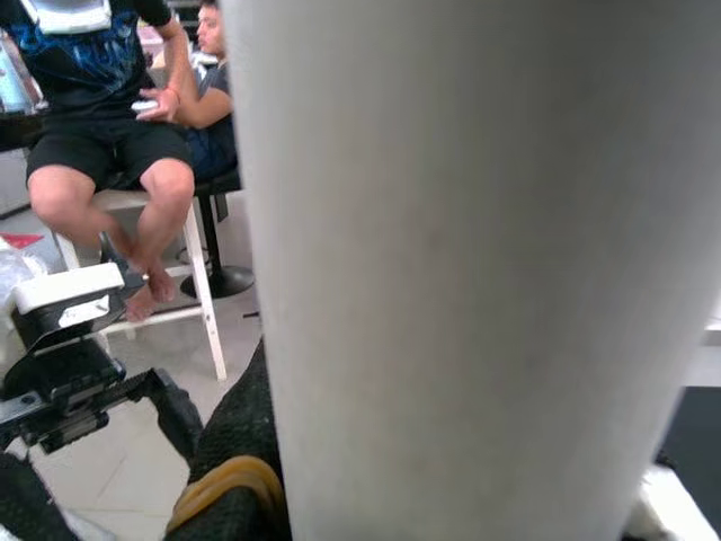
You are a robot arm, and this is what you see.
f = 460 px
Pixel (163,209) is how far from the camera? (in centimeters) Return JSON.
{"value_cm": 103.7}
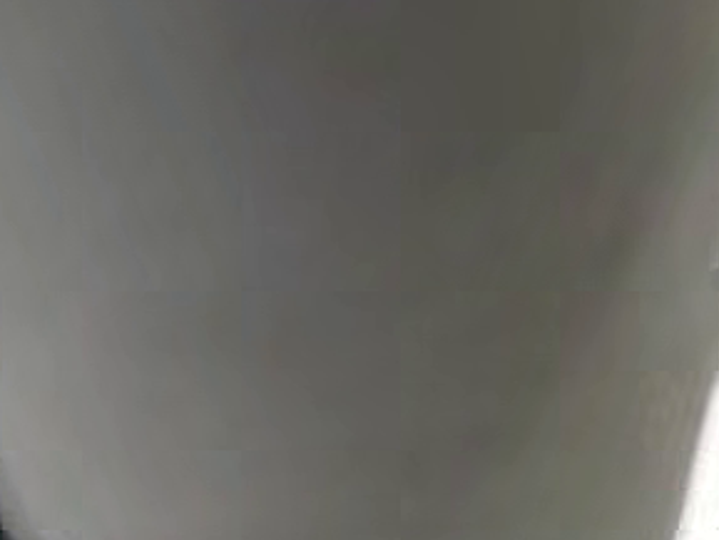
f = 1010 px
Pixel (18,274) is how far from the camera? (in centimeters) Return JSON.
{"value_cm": 5.5}
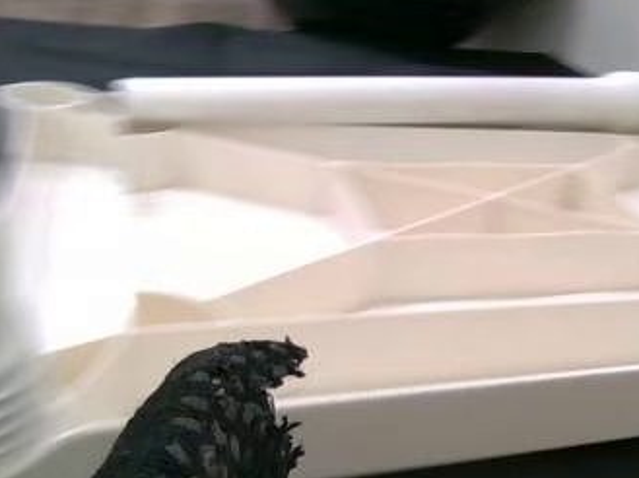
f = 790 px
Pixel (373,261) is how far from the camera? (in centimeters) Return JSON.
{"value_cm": 35.0}
